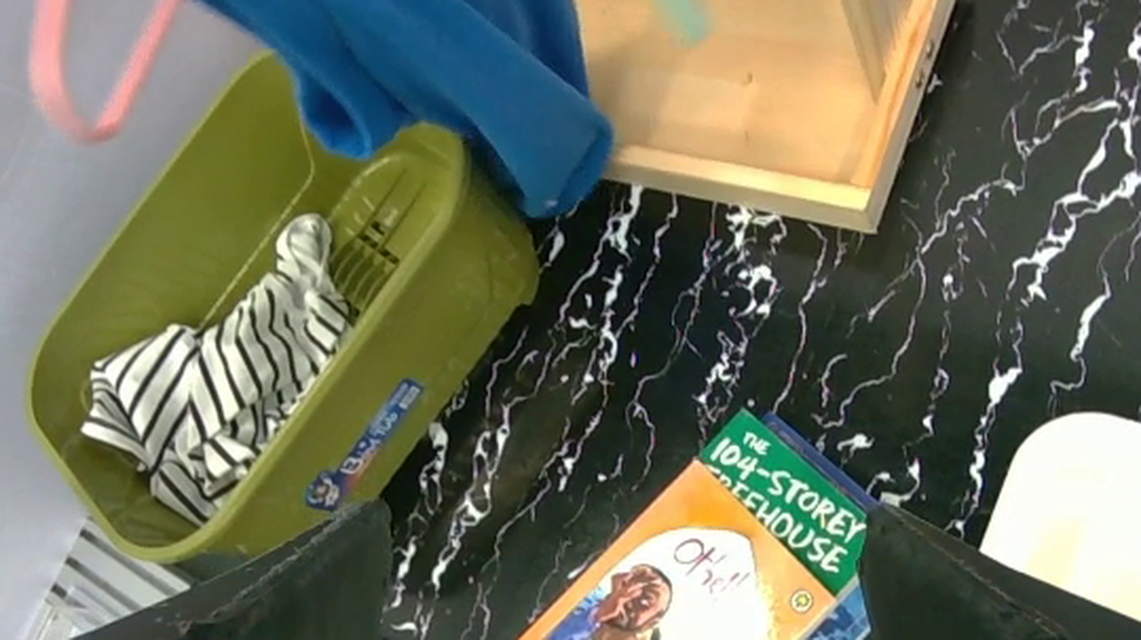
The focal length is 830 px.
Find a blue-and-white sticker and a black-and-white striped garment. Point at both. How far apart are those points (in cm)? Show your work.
Blue-and-white sticker: pixel (330, 486), depth ≈ 61.4 cm
Black-and-white striped garment: pixel (189, 402), depth ≈ 67.2 cm
Difference in the image plane ≈ 15.2 cm
Depth difference = 67.2 − 61.4 = 5.8 cm
Straight-line distance = √(difference in the image plane² + depth difference²) = √(15.2² + 5.8²) = 16.3 cm
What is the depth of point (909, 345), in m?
0.58
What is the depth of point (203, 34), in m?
0.76
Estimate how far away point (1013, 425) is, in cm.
54.0
